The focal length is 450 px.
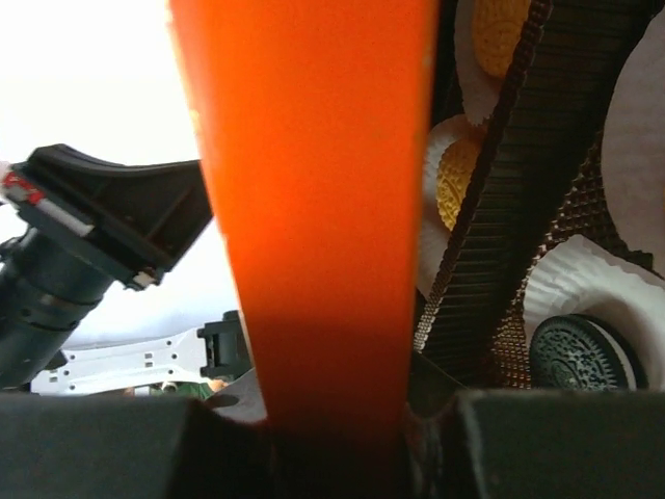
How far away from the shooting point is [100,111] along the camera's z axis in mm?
677

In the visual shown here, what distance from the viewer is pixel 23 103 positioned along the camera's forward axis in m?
0.645

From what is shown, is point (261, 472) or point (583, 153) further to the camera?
point (583, 153)

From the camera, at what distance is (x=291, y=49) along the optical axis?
0.138ft

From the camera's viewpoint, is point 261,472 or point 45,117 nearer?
point 261,472

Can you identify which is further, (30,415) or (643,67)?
(643,67)

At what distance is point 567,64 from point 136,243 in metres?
0.243

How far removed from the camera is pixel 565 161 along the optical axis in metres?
0.184

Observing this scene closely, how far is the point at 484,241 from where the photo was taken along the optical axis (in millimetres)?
209

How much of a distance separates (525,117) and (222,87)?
0.165 meters

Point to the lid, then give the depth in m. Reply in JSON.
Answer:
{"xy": [321, 208], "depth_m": 0.051}

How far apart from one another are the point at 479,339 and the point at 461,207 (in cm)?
8.0

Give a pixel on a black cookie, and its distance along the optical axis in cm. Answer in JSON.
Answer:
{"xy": [583, 353], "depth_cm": 16.4}

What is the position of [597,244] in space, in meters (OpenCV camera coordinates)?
(0.098, -0.002, 0.161)

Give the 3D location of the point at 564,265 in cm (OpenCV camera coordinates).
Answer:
(9.3, 0.6, 17.5)

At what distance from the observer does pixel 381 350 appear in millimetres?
63

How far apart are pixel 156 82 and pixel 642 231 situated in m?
0.686

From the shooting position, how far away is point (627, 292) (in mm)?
147

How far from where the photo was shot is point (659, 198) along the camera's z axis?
0.447 ft
